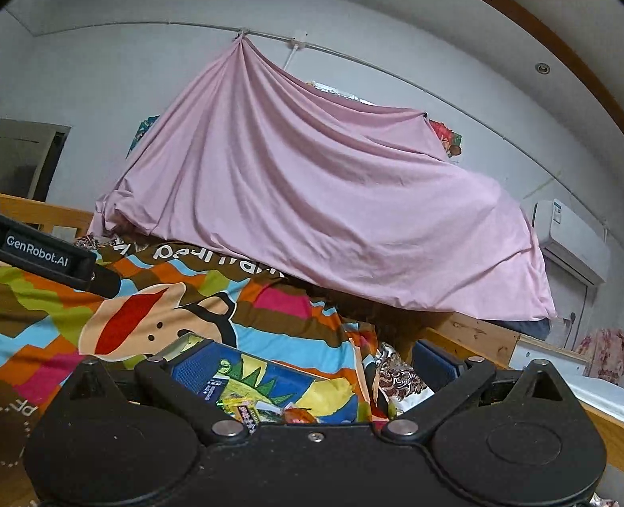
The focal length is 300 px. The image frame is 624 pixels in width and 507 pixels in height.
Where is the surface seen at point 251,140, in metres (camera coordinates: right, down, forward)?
(-0.215, -0.404, 0.994)

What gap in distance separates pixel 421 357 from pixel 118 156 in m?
1.456

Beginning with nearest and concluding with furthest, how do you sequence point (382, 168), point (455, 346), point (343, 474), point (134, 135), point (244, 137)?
point (343, 474) → point (455, 346) → point (382, 168) → point (244, 137) → point (134, 135)

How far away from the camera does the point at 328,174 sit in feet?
3.023

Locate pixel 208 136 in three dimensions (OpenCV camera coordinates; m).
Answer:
(-0.390, -0.447, 1.021)

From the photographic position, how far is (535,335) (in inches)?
26.28

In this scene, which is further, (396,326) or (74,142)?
(74,142)

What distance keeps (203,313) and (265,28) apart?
55.14 inches

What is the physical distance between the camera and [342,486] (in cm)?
3.9

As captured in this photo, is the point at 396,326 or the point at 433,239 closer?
the point at 433,239

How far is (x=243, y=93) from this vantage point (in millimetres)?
1041

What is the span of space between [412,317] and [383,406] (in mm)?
422

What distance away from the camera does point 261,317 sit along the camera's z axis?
0.688 metres

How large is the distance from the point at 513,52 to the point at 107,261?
2212 millimetres

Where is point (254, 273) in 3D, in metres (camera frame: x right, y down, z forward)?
(-0.156, 0.052, 0.799)

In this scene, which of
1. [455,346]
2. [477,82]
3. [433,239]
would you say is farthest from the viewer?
[477,82]

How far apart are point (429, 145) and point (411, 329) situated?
2.623 feet

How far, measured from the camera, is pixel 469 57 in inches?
51.35

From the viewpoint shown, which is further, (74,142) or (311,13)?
(311,13)

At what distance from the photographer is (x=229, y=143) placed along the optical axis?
1.016 meters

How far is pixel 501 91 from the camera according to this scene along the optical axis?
4.347 feet

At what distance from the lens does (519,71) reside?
126.6 cm

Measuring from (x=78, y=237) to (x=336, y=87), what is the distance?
120.4 centimetres
